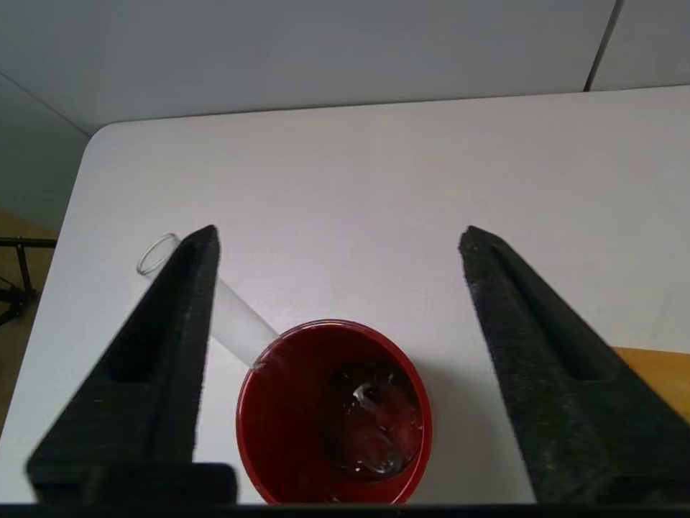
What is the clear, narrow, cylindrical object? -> It looks like a clear test tube.
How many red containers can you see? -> Just one.
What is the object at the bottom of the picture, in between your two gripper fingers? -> It is a red cup with something clear and shiny inside.
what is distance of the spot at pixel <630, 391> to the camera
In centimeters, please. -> 7.7 centimetres.
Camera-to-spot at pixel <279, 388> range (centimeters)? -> 22.5 centimetres.
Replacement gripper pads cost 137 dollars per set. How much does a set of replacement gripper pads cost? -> A set of replacement gripper pads costs 137 dollars.
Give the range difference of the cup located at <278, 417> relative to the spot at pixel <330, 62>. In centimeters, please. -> -7.0 centimetres.
